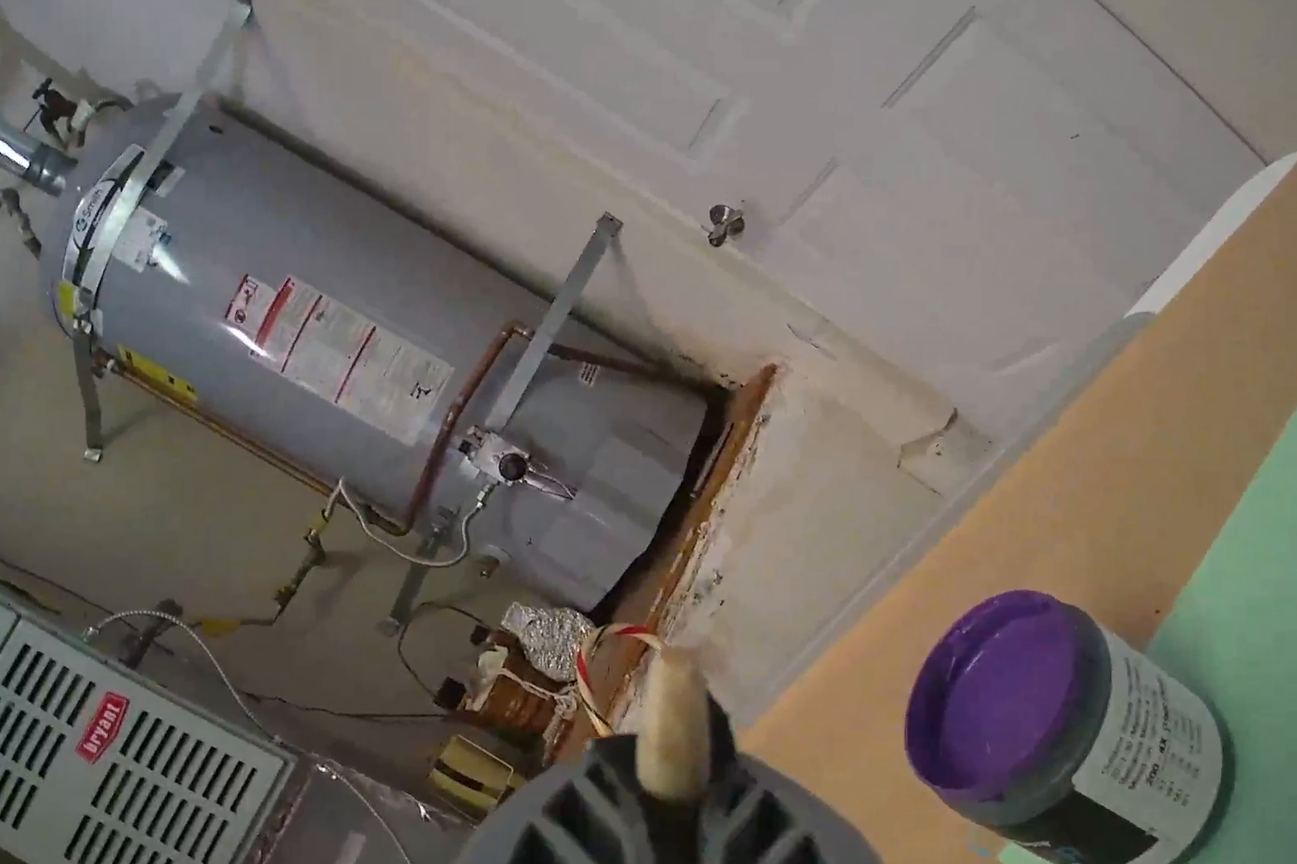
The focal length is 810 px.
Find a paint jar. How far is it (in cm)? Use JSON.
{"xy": [1047, 731], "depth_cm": 21.1}
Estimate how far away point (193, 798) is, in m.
1.242
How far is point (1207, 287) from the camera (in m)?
0.358
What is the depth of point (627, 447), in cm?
169.1
